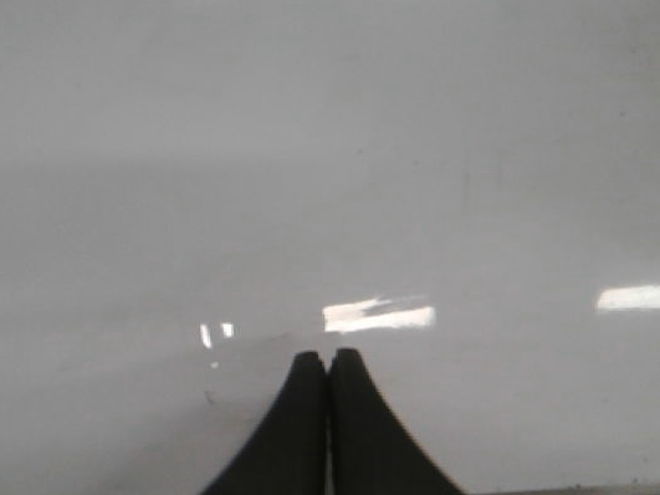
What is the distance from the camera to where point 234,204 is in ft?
0.474

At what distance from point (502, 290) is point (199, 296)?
73mm

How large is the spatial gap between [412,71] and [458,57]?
1.2 centimetres

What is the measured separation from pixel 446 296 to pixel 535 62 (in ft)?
0.203

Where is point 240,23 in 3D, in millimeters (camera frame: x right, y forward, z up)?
(-22, 146, 54)

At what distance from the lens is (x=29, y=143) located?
0.465 ft

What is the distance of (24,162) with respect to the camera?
0.142 metres

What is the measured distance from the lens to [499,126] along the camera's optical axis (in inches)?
5.88

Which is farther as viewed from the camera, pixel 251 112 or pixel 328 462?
pixel 251 112

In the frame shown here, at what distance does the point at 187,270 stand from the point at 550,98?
98 mm

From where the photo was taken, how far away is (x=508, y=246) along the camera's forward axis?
148 millimetres

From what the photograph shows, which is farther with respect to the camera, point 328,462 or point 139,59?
point 139,59

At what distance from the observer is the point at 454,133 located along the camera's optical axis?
0.488 feet

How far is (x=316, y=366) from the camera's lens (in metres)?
0.105

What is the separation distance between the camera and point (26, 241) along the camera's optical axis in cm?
14.1

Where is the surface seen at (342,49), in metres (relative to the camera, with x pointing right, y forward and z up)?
(0.003, 0.148, 0.048)

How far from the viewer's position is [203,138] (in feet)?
0.474

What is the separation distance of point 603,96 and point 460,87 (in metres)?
0.036

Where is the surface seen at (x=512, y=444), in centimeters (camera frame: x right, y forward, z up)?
(4.3, 14.7, -4.7)

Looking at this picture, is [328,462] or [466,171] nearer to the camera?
[328,462]
